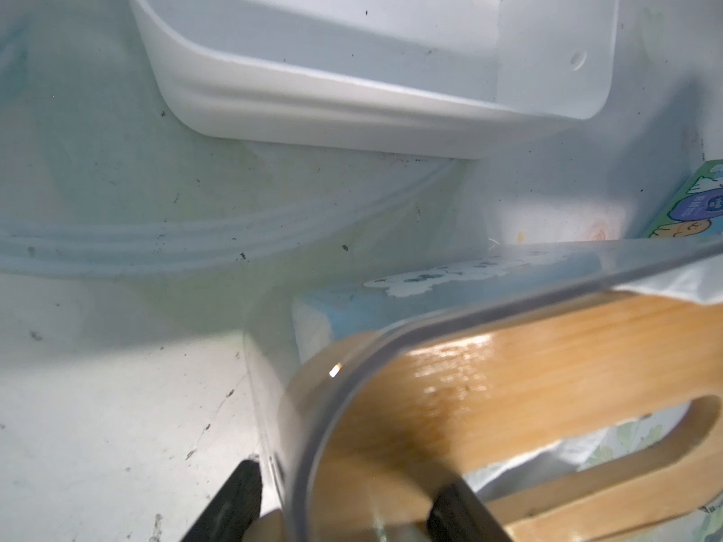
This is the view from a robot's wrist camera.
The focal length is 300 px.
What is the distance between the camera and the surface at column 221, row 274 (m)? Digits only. 0.134
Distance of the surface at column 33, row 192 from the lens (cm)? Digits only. 10.4
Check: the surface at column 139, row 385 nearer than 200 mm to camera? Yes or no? yes
